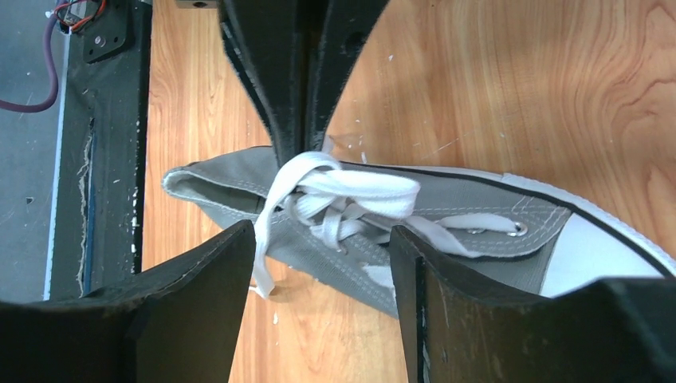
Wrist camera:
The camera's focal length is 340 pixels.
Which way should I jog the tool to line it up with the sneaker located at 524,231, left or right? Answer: right
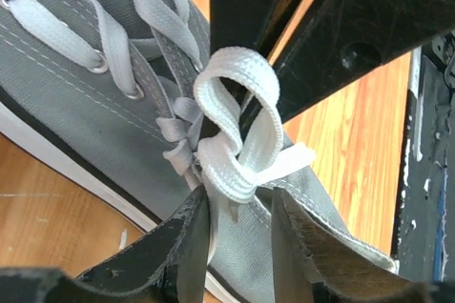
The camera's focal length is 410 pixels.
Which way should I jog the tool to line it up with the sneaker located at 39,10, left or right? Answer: left
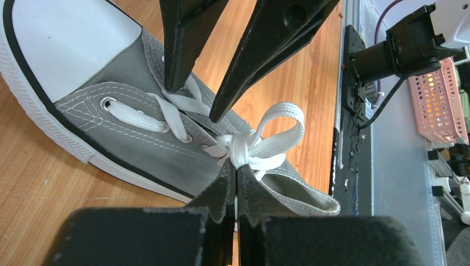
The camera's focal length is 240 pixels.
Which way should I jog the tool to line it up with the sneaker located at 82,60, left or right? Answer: left
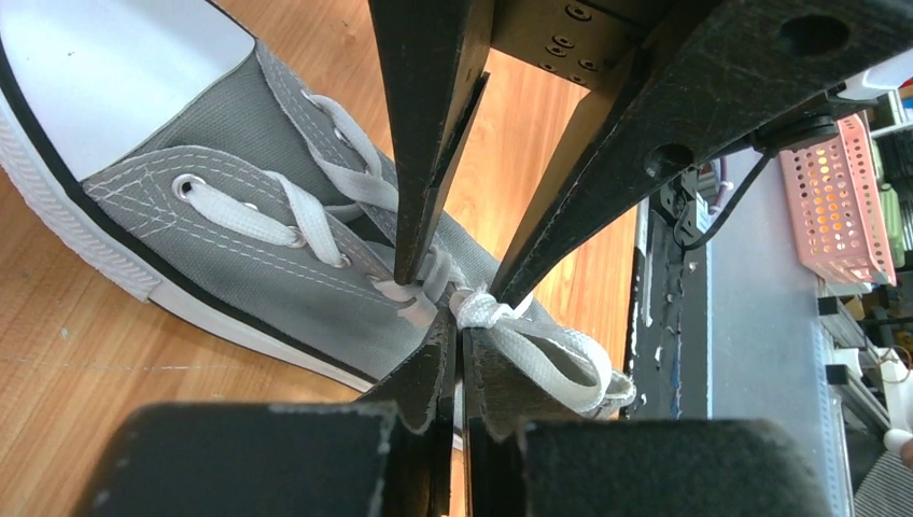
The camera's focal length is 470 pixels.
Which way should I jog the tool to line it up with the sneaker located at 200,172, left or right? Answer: left
